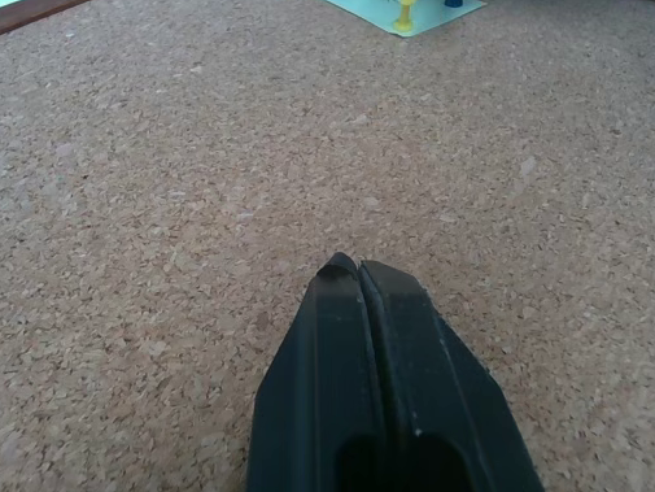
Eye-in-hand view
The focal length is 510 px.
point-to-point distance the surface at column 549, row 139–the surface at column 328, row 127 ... 6 cm
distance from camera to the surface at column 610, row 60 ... 18 cm
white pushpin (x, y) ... not in the image
